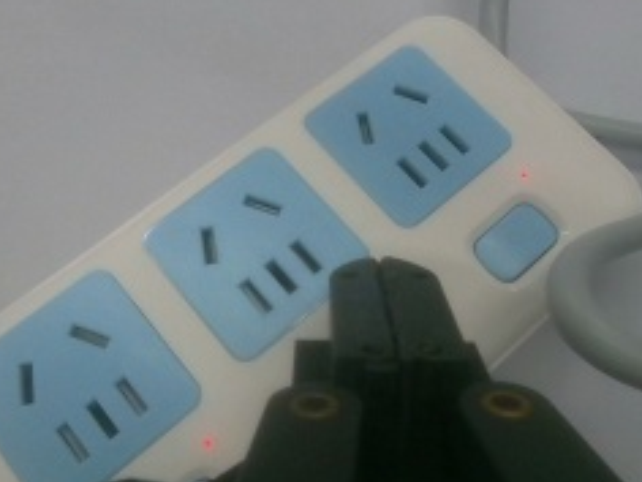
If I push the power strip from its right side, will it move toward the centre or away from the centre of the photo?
away from the centre

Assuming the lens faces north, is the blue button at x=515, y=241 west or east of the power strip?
east

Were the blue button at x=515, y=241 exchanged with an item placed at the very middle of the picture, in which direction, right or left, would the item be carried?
right

